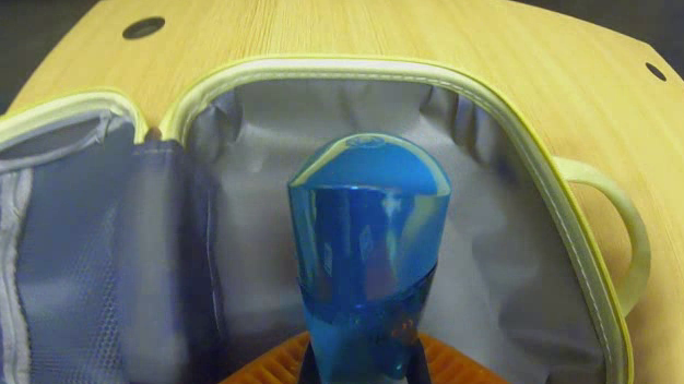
Q1. How far away from the viewer does pixel x=146, y=255 sit? Roughly is fine. Say it as you would aloud.
A1. Fourteen centimetres.

Q2. Is the gap between the camera and pixel x=270, y=76 smaller than 11 centimetres? Yes or no?
A2. No.

Q3. what is distance of the pale yellow suitcase seen at x=597, y=279 to the camera
Roughly is fine. Say it as you would aloud.
A3. Fifteen centimetres.

Q4. From the camera's point of view, which is nearer: pixel x=614, y=358 or pixel x=215, y=148?
A4. Pixel x=614, y=358.

